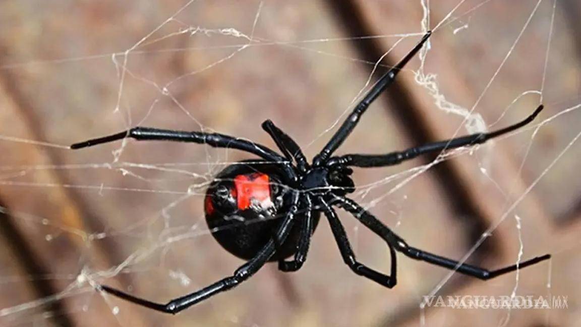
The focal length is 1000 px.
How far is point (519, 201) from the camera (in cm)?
8.4
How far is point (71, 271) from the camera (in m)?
0.085
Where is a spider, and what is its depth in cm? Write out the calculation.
Pixel: (300, 199)
Edges: (70, 147), (541, 108)
Size in the image = √((541 − 70)² + (147 − 108)²) = 473 px
Physical size ≈ 3.7 cm
Distance = focal length × physical size / size in the image = 1000 × 3.7 / 473 = 7.8 cm
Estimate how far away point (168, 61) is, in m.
0.088
